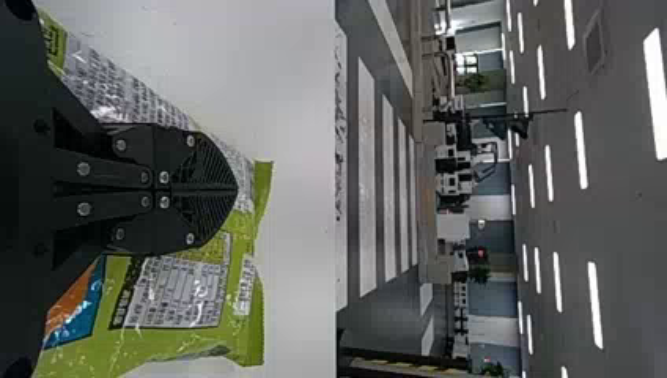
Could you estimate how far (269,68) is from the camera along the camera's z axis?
0.369 metres

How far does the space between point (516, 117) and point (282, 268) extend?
6.409 m

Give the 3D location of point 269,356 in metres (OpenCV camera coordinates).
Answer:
(-0.070, 0.171, 0.343)

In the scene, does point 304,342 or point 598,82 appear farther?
point 598,82

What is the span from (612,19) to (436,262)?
174.01 inches

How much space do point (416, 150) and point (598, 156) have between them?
9.218 feet

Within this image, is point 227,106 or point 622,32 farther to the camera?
point 622,32

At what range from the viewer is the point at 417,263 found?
607.7 cm

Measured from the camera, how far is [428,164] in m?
7.321

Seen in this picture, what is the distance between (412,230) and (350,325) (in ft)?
10.542

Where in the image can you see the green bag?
(172,290)

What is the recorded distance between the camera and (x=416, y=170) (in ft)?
21.031

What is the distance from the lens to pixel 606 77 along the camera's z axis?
4449mm

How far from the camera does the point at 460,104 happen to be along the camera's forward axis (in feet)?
30.143

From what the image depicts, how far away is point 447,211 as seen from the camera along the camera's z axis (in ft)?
28.392

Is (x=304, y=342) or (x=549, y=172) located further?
(x=549, y=172)

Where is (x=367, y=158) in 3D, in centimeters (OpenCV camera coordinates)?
(28.3, -29.1, 341.3)

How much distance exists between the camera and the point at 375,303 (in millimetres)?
3440
